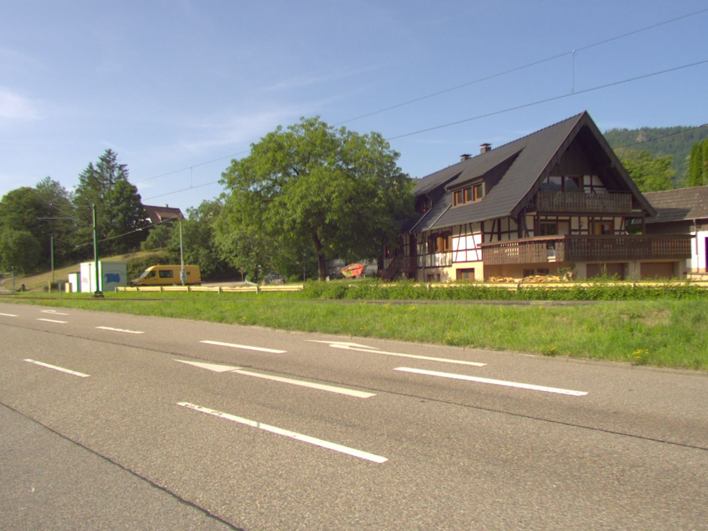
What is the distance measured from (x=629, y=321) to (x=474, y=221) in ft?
72.4

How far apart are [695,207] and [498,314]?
2671cm

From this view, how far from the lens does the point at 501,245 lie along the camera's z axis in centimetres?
2833

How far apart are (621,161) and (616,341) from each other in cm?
2451

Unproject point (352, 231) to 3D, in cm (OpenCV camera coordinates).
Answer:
(-15, -238, 3707)

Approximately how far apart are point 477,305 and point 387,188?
24.5 meters

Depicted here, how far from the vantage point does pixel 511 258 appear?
90.5 ft

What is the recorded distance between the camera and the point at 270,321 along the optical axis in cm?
1420

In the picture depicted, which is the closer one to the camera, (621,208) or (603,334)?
(603,334)

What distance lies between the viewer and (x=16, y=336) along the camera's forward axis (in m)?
11.7

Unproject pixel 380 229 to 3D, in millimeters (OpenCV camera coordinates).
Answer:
(1928, -2555, 37986)

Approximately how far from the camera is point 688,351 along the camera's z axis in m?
7.76

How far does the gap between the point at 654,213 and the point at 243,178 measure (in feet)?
89.9

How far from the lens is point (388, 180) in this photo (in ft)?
118

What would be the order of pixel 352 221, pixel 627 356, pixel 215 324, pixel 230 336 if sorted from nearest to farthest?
1. pixel 627 356
2. pixel 230 336
3. pixel 215 324
4. pixel 352 221

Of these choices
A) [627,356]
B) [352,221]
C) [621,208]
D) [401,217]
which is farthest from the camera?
[401,217]

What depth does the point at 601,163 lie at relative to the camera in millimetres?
29937

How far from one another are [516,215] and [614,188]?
22.4 feet

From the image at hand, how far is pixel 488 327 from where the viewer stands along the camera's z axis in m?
10.4

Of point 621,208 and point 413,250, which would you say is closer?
point 621,208

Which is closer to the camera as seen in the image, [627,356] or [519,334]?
[627,356]

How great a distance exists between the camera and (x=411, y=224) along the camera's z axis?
3758 cm

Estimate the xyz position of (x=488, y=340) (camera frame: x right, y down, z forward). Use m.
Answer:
(2.56, 1.38, 9.81)
